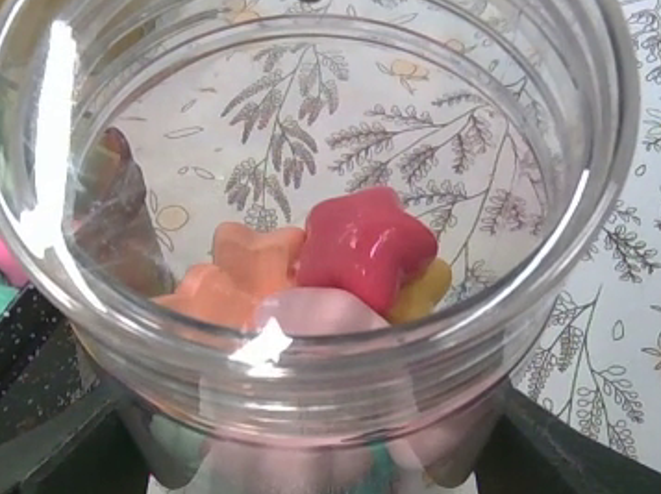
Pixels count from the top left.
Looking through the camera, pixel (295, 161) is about 13.1 cm away.
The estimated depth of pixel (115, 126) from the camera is 10.1 cm.
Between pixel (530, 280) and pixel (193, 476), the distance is 5.6 cm.
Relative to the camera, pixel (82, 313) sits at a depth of 6.8 cm.
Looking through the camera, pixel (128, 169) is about 10.7 cm away.
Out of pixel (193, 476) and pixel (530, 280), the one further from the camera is pixel (193, 476).
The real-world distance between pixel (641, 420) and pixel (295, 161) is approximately 11.8 cm.
